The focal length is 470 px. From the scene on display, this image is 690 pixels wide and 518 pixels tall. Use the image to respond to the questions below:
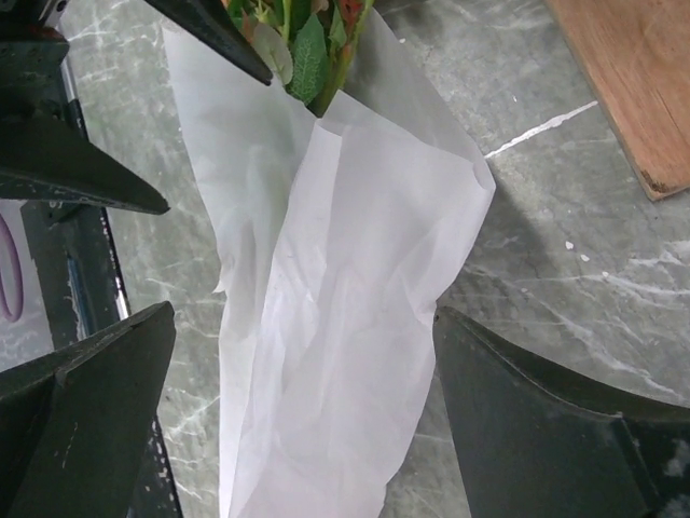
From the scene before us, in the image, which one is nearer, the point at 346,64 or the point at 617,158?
the point at 617,158

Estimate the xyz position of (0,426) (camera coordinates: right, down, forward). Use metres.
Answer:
(-0.051, 0.025, 0.067)

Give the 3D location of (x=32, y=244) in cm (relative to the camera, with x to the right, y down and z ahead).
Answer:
(-34.7, -1.6, 49.8)

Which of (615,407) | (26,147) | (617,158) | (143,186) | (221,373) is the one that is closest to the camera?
(615,407)

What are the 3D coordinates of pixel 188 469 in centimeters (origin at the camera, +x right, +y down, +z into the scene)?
(-13.6, 18.2, 39.5)

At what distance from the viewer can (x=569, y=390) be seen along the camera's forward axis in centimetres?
8.3

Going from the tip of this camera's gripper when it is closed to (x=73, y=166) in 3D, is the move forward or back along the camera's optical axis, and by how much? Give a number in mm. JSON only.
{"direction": "forward", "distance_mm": 55}

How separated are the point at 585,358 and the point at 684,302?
0.183ft

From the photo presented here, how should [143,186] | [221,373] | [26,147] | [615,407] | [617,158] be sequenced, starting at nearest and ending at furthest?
1. [615,407]
2. [26,147]
3. [143,186]
4. [617,158]
5. [221,373]

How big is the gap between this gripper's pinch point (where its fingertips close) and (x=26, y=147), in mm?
146

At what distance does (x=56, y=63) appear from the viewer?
0.660 ft

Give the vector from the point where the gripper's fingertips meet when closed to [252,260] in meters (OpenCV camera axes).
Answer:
(-0.060, -0.017, 0.222)

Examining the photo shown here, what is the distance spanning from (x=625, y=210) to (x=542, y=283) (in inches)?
2.28

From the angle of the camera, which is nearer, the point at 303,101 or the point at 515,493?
the point at 515,493

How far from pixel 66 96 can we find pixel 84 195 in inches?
14.47

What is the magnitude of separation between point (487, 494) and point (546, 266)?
7.97 inches

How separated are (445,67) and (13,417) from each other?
0.305 m

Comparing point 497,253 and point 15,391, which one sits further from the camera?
point 497,253

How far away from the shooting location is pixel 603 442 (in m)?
0.061

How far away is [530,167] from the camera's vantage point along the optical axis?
0.284 metres

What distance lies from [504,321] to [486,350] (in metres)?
0.196

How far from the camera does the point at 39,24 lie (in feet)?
0.622

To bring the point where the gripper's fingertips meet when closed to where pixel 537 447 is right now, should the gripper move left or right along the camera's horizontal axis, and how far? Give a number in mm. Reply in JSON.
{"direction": "right", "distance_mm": 46}

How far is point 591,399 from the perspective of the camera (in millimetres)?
77

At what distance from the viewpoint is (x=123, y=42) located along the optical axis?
44.9 cm

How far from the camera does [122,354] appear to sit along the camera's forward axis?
4.26 inches

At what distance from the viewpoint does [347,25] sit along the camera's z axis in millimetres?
297
